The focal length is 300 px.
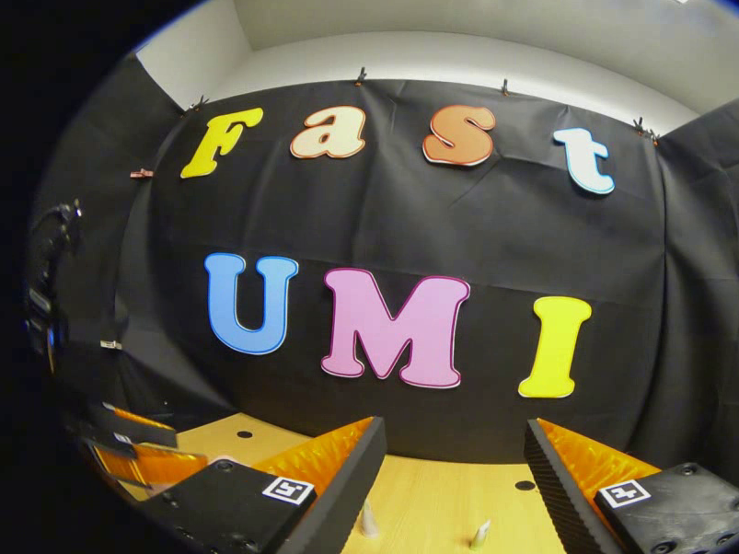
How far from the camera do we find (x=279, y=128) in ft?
2.751

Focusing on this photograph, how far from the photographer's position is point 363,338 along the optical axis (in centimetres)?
72.0

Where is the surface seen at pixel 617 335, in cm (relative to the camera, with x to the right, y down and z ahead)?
(63.7, 17.5, 55.3)

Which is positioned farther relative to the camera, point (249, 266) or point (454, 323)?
point (249, 266)

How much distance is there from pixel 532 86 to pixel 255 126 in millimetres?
992

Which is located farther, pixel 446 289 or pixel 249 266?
pixel 249 266

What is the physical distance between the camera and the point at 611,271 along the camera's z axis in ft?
1.881

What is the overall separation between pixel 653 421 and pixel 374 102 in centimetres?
142.9

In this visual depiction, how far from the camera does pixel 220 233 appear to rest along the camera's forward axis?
0.821 m

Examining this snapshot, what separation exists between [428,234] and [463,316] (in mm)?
241

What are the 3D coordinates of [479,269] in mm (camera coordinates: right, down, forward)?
(259, -22, 666)

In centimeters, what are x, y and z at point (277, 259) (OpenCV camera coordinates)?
(-25.7, -5.3, 78.6)

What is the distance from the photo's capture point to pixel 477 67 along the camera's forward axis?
803mm

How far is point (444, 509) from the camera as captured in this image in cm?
47.1

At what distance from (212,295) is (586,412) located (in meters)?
1.153

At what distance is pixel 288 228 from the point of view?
0.790 metres

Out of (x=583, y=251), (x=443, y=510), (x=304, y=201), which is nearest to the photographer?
(x=443, y=510)

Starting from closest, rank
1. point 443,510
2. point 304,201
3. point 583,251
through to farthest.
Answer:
1. point 443,510
2. point 583,251
3. point 304,201

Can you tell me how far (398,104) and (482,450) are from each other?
3.979 ft

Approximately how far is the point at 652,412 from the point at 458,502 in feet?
2.094

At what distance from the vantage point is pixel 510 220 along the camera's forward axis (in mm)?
659

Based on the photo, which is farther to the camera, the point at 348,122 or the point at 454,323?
the point at 348,122

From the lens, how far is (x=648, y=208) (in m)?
0.560
